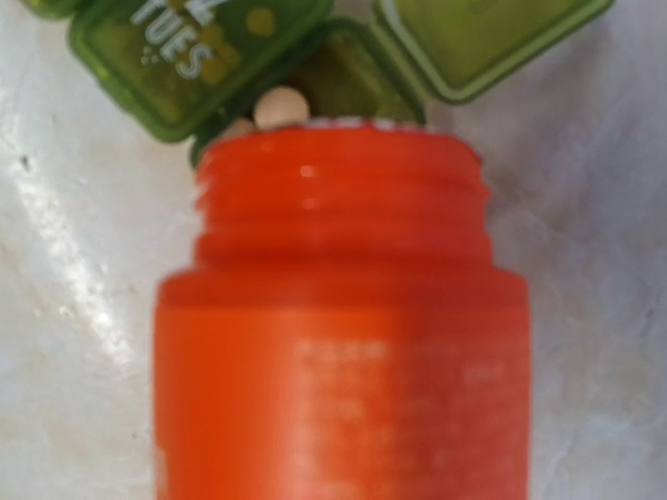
Of the two, the spot at pixel x=235, y=198 and the spot at pixel x=221, y=30, which one is farther back? Answer in a sentence.
That would be the spot at pixel x=221, y=30.
Give me the range from the camera to the spot at pixel x=447, y=272. Answer in a sentence.
The depth is 56 mm.
Of the spot at pixel x=559, y=122 and the spot at pixel x=307, y=21, which lies nearer to the camera? Answer in a sentence.
The spot at pixel x=307, y=21 is nearer.
Depth estimate for the spot at pixel x=45, y=402, please. Answer in a sentence.
Its depth is about 133 mm.
